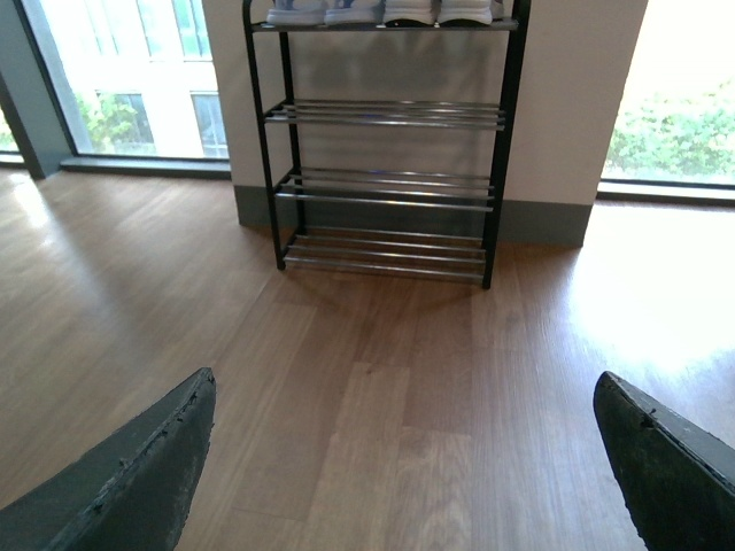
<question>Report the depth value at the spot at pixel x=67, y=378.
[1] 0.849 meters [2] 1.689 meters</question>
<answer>1</answer>
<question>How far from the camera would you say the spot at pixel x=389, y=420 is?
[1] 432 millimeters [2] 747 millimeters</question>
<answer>2</answer>
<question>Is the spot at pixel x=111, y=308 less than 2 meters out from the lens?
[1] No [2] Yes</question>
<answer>2</answer>
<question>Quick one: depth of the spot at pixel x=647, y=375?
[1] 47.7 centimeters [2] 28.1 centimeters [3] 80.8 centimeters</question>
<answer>3</answer>
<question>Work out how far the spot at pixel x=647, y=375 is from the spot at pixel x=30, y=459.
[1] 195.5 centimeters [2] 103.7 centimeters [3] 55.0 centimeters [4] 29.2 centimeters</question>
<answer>2</answer>
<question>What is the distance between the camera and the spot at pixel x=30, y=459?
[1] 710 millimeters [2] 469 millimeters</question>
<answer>1</answer>
